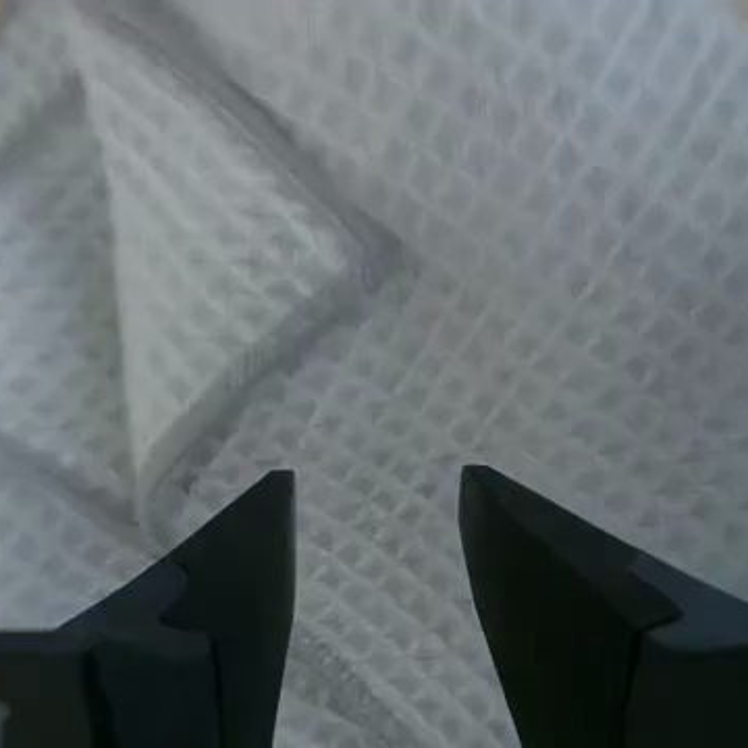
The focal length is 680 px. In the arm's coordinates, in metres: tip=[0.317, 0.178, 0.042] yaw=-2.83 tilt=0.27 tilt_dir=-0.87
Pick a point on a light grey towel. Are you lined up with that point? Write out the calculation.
Light grey towel: pixel (514, 271)
Spot straight below the gripper: (377, 449)
Offset right in the picture ≈ 0.028 m
Offset up in the picture ≈ 0.038 m
Picture right, in the arm's axes = (cos(yaw), sin(yaw)) = (cos(-2.83), sin(-2.83)) = (-0.952, -0.307)
Picture up, in the arm's axes = (-sin(yaw), cos(yaw)) = (0.307, -0.952)
Move = offset right × picture right + offset up × picture up = 0.028 × (-0.952, -0.307) + 0.038 × (0.307, -0.952) = (-0.015, -0.045) m
Goal = tip + move = (0.317, 0.178) + (-0.015, -0.045) = (0.302, 0.133) m
Distance to move = √((-0.015)² + (-0.045)²) = 0.047 m
Lined up (within 0.02 m)? 0.047 ≥ 0.02, so no
